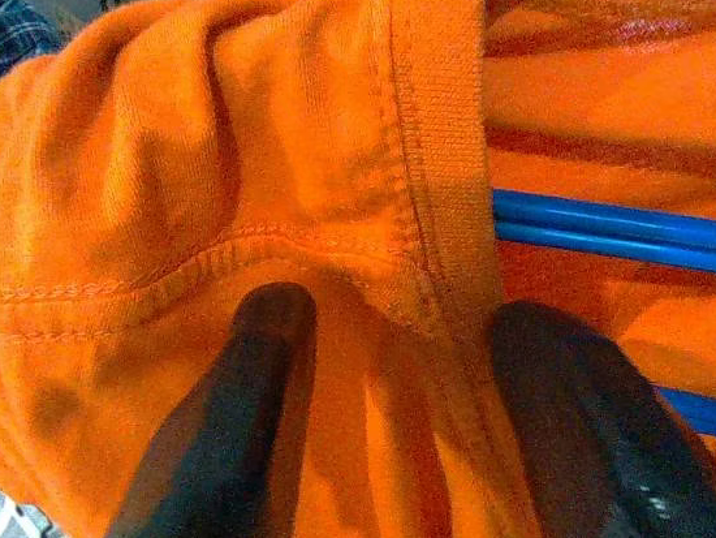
Operator: What is the depth value of pixel [555, 82] (metres)?
Robot: Depth: 0.106 metres.
Operator: What distance separates pixel [339, 378] from the camera (metres)?
Robot: 0.113 metres or so.
Operator: How far does pixel [600, 529] lie from the point of view of this shot (metres)?
Robot: Approximately 0.059 metres.
